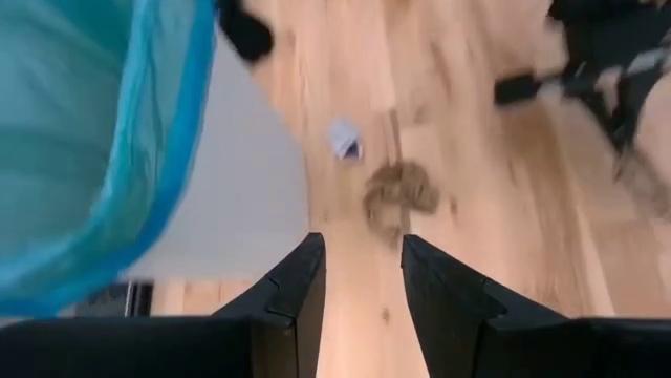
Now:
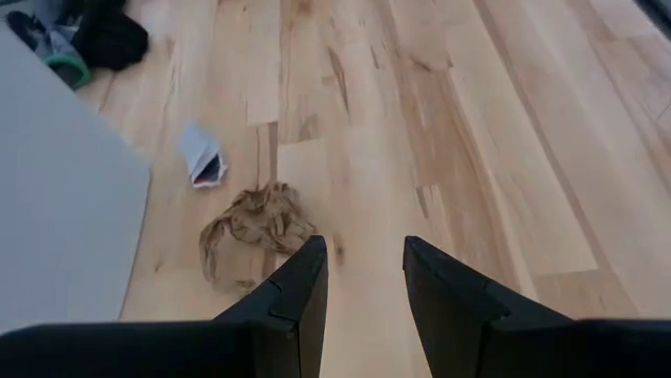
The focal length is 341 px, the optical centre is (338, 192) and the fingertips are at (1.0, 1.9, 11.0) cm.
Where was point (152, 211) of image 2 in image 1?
[311, 181]
